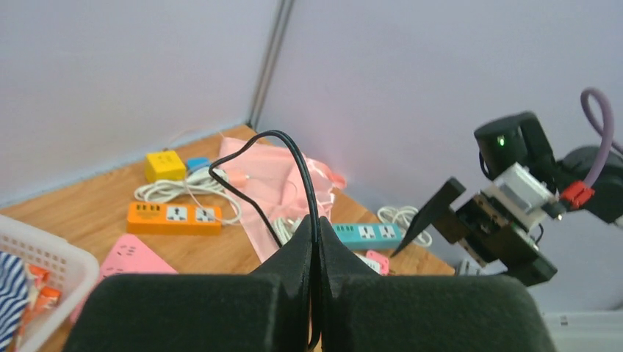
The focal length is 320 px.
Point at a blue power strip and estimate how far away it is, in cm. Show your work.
Position in the image: (362, 236)
Edges: (367, 224), (367, 248)
Apparent span = 248 - 224 = 24 px
Real span ~ 5.5 cm
Distance from the camera = focal length * real span / apparent span = 320 * 5.5 / 24 = 73.3 cm
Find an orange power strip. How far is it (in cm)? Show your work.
Position in the image: (154, 218)
Edges: (173, 233), (175, 204)
Apparent span = sqrt((175 - 173)**2 + (233 - 204)**2) = 29 px
Real span ~ 5.4 cm
Distance from the camera = focal length * real span / apparent span = 320 * 5.4 / 29 = 59.6 cm
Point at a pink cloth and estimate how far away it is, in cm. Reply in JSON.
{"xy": [273, 187], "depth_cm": 76.5}
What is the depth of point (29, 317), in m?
0.362
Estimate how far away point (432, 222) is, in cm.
36.9
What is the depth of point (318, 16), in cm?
77.4
